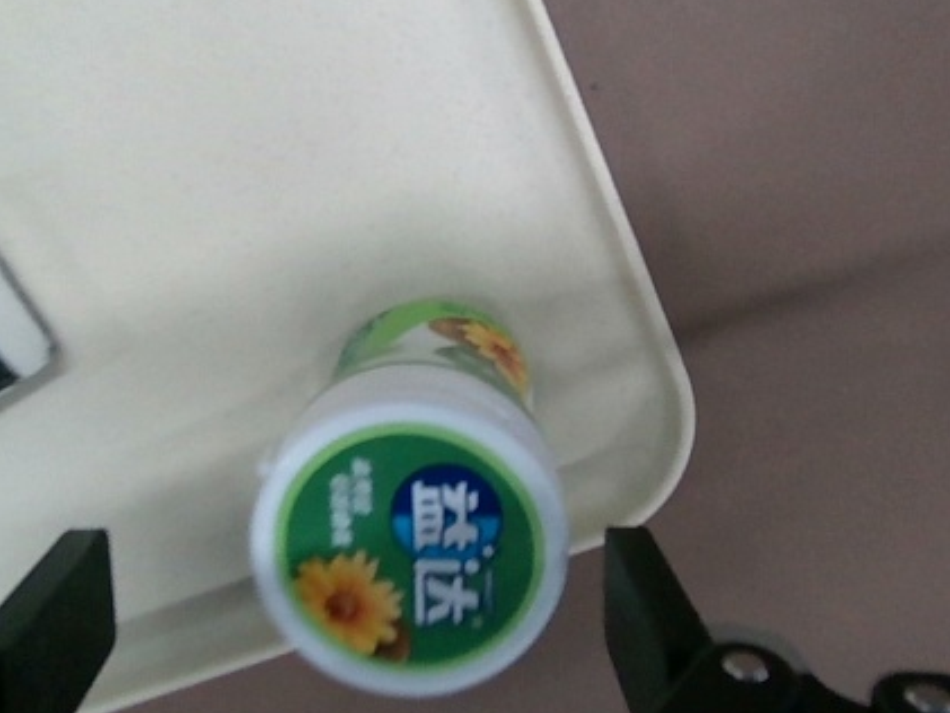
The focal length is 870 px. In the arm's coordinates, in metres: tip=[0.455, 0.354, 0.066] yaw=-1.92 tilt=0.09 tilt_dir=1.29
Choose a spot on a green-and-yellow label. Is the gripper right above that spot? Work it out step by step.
Green-and-yellow label: pixel (407, 538)
Where the gripper would land: (366, 539)
Error right in the picture ≈ 0.008 m
Error up in the picture ≈ 0.004 m
Picture right, in the arm's axes = (cos(yaw), sin(yaw)) = (cos(-1.92), sin(-1.92)) = (-0.342, -0.940)
Picture up, in the arm's axes = (-sin(yaw), cos(yaw)) = (0.940, -0.342)
Move = error right × picture right + error up × picture up = 0.008 × (-0.342, -0.940) + 0.004 × (0.940, -0.342) = (0.001, -0.009) m
New position = tip + move = (0.455, 0.354) + (0.001, -0.009) = (0.456, 0.345) m
Distance to move = √(0.001² + (-0.009)²) = 0.009 m
Lined up (within 0.02 m)? 0.009 < 0.02, so yes
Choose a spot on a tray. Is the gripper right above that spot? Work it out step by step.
Tray: pixel (253, 37)
Where the gripper would land: (366, 539)
Error right in the picture ≈ -0.038 m
Error up in the picture ≈ 0.096 m
Picture right, in the arm's axes = (cos(yaw), sin(yaw)) = (cos(-1.92), sin(-1.92)) = (-0.342, -0.940)
Picture up, in the arm's axes = (-sin(yaw), cos(yaw)) = (0.940, -0.342)
Move = error right × picture right + error up × picture up = -0.038 × (-0.342, -0.940) + 0.096 × (0.940, -0.342) = (0.103, 0.003) m
New position = tip + move = (0.455, 0.354) + (0.103, 0.003) = (0.558, 0.357) m
Distance to move = √(0.103² + 0.003²) = 0.103 m
Lined up (within 0.02 m)? 0.103 ≥ 0.02, so no
